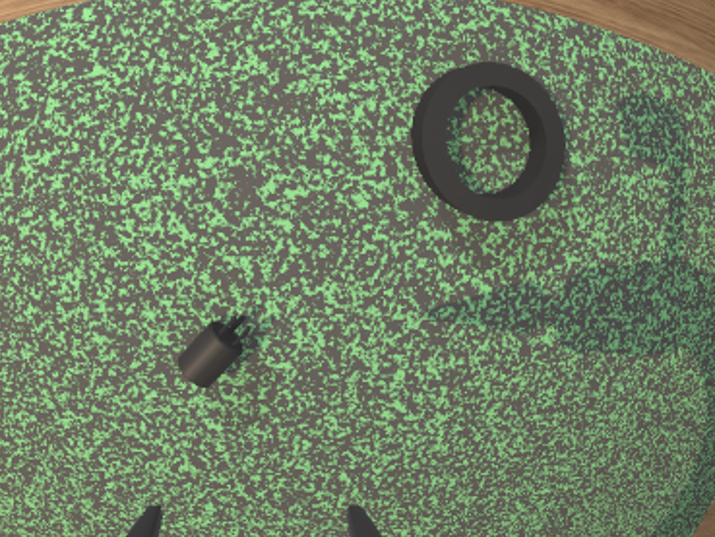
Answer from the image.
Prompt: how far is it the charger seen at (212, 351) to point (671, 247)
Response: Roughly 406 mm.

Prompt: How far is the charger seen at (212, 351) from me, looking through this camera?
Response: Roughly 305 mm.

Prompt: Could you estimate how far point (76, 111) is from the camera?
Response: Roughly 273 mm.

